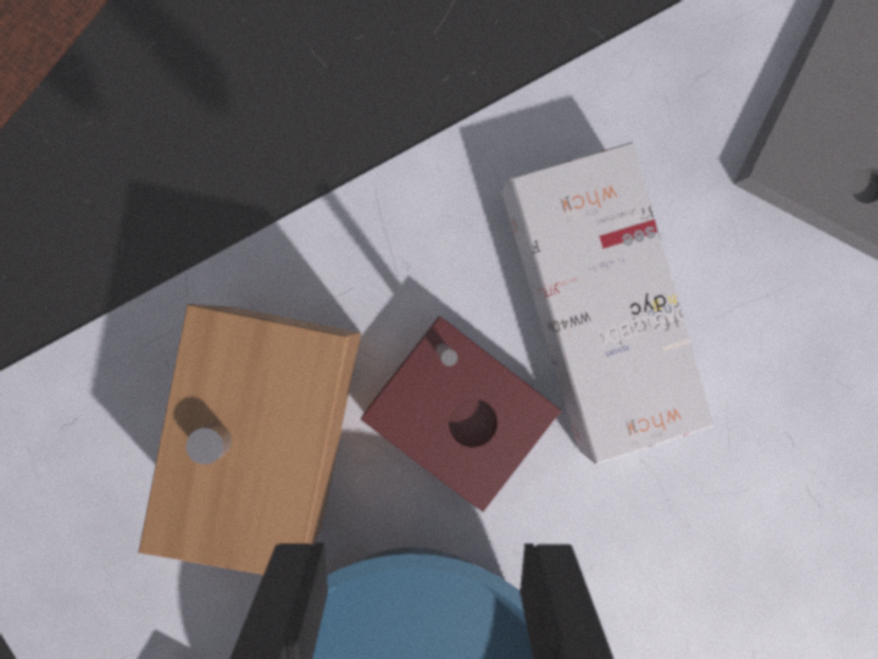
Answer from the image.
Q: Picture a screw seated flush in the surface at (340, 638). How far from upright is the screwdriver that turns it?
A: 0°
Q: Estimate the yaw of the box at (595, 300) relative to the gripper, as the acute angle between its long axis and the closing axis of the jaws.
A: 72°
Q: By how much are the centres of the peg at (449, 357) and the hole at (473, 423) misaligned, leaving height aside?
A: 3cm
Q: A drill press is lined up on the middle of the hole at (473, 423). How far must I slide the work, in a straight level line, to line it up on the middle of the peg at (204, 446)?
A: 9cm
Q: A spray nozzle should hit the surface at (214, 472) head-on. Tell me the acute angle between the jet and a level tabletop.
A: 90°
